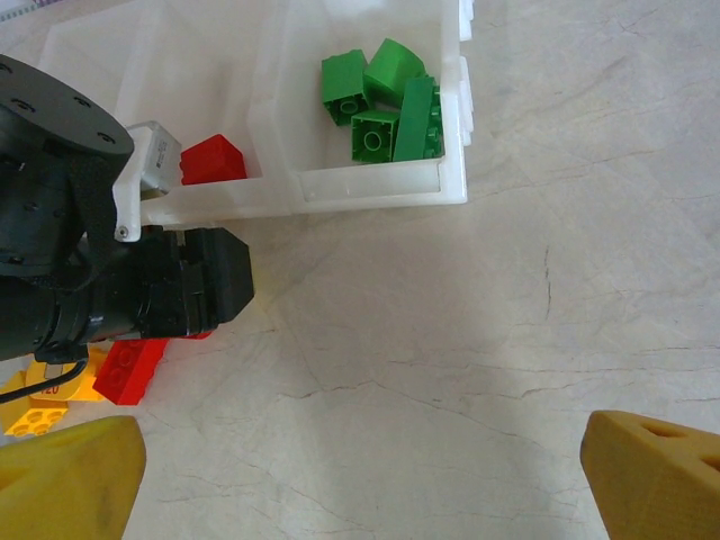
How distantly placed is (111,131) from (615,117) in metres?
0.284

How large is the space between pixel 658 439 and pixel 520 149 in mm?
251

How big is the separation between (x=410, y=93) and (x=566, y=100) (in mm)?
104

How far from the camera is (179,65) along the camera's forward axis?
364 millimetres

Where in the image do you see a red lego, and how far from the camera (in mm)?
[215,158], 340 mm

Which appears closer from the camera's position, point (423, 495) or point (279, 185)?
point (423, 495)

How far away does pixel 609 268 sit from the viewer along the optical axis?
0.254 meters

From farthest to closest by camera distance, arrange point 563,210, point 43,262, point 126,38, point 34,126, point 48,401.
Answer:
point 126,38 > point 48,401 > point 563,210 > point 43,262 > point 34,126

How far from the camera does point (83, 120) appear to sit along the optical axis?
164mm

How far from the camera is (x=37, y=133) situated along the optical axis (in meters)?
0.140

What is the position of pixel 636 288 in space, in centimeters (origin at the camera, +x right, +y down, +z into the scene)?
(15.8, 1.0, 24.6)

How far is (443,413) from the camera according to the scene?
0.864ft

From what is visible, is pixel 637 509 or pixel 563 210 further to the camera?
pixel 563 210

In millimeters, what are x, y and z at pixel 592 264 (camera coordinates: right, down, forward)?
(139, -4, 258)

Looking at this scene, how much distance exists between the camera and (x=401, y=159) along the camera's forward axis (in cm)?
28.4

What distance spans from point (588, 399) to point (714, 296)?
0.085 metres

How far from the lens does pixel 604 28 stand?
0.972ft

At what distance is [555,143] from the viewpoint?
0.938 feet
